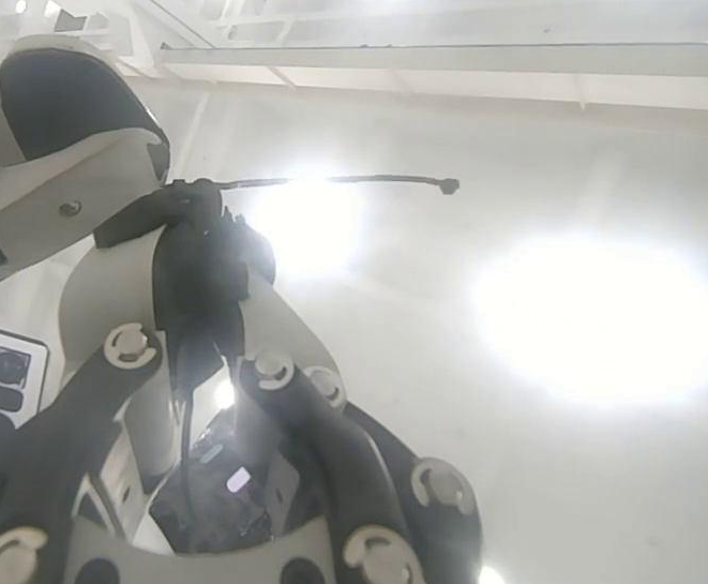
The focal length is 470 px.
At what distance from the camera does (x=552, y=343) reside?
2184 millimetres

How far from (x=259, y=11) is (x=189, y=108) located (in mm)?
968

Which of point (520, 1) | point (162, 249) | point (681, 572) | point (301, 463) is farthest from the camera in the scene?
point (520, 1)

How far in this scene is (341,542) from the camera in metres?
0.079

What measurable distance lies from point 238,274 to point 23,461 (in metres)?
0.070

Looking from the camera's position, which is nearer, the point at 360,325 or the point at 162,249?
the point at 162,249

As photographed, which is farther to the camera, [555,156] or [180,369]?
[555,156]

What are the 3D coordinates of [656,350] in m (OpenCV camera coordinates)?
(0.998, 0.186, 2.143)

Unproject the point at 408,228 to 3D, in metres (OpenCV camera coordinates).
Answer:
(0.262, -0.384, 2.986)

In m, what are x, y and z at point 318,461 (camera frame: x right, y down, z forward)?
(-0.008, 0.030, 0.090)

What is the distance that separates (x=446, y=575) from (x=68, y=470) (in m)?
0.062

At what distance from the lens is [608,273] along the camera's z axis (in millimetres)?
2322

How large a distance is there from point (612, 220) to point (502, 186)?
1.605 feet

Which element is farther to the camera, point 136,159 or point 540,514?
point 540,514

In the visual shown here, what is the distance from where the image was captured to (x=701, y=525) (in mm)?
2242

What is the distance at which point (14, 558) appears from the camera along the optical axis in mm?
59

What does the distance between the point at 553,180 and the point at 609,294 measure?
2.206 ft

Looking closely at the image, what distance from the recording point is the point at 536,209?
2.649 m

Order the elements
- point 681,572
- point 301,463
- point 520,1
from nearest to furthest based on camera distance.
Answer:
1. point 301,463
2. point 681,572
3. point 520,1

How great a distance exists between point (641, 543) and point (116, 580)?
259.4 cm

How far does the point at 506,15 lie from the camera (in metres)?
2.833

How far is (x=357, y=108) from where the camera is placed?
316.0 cm

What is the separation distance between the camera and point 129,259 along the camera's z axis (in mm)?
125
